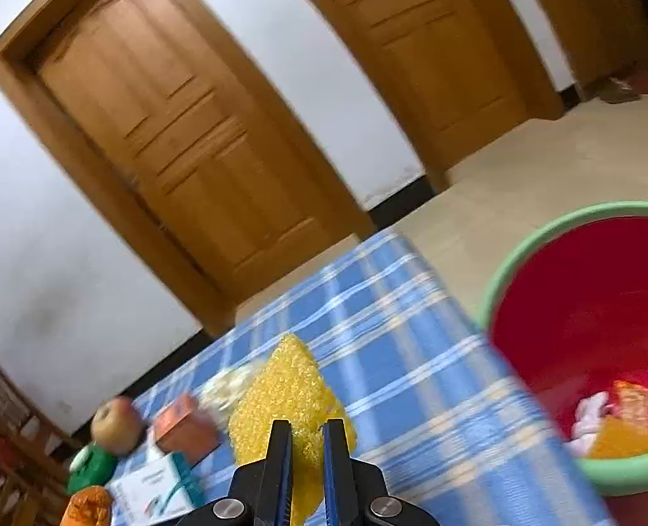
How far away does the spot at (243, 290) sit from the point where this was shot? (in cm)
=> 214.8 cm
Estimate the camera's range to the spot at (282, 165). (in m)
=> 1.900 m
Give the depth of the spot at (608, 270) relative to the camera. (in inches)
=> 11.6 in
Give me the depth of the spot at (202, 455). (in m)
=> 0.303 m
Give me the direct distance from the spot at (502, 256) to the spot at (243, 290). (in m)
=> 1.418 m
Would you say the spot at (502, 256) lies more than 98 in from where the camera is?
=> no
